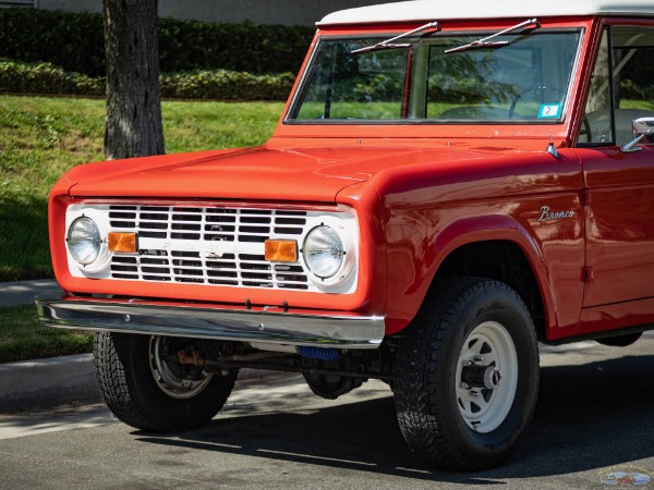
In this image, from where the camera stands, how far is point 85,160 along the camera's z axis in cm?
1530

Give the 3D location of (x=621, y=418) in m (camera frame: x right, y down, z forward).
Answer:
(1.59, 0.94, 7.39)

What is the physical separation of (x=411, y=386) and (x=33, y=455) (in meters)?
1.91

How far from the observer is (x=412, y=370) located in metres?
5.82

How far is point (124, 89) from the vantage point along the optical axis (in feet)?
38.9

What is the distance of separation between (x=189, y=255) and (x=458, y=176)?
1243 mm

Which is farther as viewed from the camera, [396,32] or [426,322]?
[396,32]

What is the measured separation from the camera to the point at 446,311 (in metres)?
5.87

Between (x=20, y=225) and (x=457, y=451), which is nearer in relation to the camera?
(x=457, y=451)

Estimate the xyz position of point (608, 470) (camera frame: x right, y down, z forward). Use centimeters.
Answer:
(127, 102, 614)

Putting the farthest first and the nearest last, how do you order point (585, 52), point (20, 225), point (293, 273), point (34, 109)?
point (34, 109) → point (20, 225) → point (585, 52) → point (293, 273)

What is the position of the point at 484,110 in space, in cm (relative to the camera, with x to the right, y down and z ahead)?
(83, -71, 724)

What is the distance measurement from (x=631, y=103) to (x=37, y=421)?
19.6ft

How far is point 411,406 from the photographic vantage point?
5812 millimetres

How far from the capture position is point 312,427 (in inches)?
283

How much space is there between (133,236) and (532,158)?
190 cm

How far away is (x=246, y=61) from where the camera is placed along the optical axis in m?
20.1

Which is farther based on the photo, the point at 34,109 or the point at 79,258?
the point at 34,109

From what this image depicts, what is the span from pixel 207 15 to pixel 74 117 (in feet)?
19.1

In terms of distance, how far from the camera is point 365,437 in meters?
6.93

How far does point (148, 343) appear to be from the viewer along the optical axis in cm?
679

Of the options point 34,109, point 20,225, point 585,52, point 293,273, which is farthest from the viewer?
point 34,109

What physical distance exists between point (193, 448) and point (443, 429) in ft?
4.71
